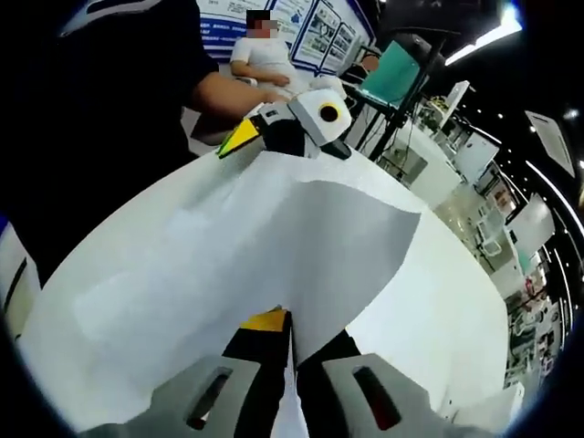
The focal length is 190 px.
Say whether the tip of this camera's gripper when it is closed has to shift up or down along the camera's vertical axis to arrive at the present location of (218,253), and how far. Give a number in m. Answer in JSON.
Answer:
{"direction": "up", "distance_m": 0.022}

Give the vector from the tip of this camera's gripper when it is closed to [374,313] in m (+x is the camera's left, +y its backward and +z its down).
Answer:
(-0.093, -0.076, 0.059)

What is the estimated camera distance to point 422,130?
216.4 cm

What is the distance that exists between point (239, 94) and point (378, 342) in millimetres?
442

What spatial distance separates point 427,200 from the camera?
1.560 meters

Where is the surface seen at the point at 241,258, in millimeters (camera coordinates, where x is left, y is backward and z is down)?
(51, -188, 37)

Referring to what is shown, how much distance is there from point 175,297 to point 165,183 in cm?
15.5

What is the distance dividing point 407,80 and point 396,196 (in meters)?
0.555

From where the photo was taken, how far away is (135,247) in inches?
6.13

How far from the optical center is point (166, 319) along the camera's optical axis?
0.430ft

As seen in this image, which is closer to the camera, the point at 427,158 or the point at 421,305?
the point at 421,305

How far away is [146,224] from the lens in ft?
0.577

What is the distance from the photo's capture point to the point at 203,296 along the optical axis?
0.160 m

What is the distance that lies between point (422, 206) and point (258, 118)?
1.549ft

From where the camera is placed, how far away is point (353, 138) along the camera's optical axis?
1.628 m

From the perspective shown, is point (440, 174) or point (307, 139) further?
point (440, 174)

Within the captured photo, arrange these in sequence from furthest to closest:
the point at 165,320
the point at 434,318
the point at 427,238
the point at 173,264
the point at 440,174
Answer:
1. the point at 440,174
2. the point at 427,238
3. the point at 434,318
4. the point at 173,264
5. the point at 165,320

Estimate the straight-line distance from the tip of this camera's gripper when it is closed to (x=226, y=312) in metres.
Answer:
0.082

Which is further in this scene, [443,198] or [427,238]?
[443,198]

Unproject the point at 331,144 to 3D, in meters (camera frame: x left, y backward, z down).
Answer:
(-0.088, -0.389, -0.169)

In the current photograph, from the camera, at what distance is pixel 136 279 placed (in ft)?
0.455

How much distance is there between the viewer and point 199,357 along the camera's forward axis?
0.402 feet

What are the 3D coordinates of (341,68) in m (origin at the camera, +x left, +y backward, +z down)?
(-1.107, -3.110, -3.357)

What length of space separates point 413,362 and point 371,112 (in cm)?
172.7

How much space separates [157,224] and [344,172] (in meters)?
0.344

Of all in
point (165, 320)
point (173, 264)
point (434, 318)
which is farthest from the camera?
point (434, 318)

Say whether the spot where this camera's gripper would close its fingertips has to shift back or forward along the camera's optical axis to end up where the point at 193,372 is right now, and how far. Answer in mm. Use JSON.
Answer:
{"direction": "back", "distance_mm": 82}
